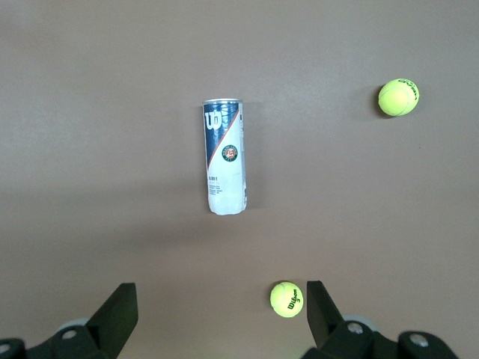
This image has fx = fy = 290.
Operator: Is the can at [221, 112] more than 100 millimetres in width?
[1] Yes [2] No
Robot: 2
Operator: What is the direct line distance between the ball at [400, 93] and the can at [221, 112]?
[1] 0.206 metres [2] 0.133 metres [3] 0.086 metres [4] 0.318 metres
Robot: 4
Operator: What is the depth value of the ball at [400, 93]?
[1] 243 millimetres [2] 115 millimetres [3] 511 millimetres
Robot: 3
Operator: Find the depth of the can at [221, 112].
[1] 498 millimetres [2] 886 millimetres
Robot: 1
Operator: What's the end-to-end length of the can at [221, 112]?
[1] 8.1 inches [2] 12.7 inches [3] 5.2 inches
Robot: 1
